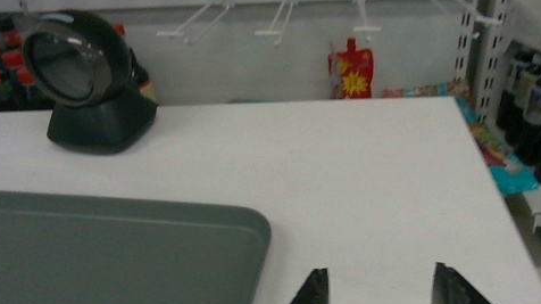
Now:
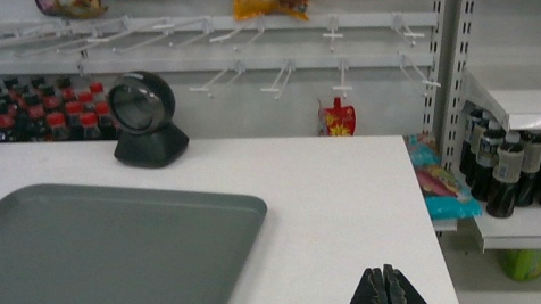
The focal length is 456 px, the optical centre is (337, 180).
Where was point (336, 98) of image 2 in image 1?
[350, 39]
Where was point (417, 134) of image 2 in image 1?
[447, 83]
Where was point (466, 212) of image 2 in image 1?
[519, 186]
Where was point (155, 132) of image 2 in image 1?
[103, 102]
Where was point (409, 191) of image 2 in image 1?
[477, 189]
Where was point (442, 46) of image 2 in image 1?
out of view
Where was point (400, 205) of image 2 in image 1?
[468, 213]
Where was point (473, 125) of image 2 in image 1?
[518, 72]
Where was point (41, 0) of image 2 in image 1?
out of view
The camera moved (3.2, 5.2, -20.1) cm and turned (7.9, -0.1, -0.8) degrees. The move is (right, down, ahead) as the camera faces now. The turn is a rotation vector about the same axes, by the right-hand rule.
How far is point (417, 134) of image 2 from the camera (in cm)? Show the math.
In image 1: (447, 83)
Lens distortion: small
Without the rotation = (447, 83) rotated by (-7.9, 0.1, 0.8) degrees = (447, 149)
Parallax in x = 447 - 417 = 30 px
Pixels from centre = 447 - 337 = 110 px
Depth = (focal length * move right - pixels from centre * move ahead) / parallax = (456 * 3.2 - 110 * (-20.1)) / 30 = (1459.2 - (-2211)) / 30 = 3670.2 / 30 = 122.3 cm
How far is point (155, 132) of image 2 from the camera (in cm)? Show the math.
In image 1: (103, 102)
Lens distortion: small
Without the rotation = (103, 102) rotated by (-7.9, 0.1, 0.8) degrees = (108, 162)
Parallax in x = 108 - 155 = -47 px
Pixels from centre = 108 - 337 = -229 px
Depth = (focal length * move right - pixels from centre * move ahead) / parallax = (456 * 3.2 - (-229) * (-20.1)) / (-47) = (1459.2 - 4602.9) / (-47) = -3143.7 / (-47) = 66.9 cm
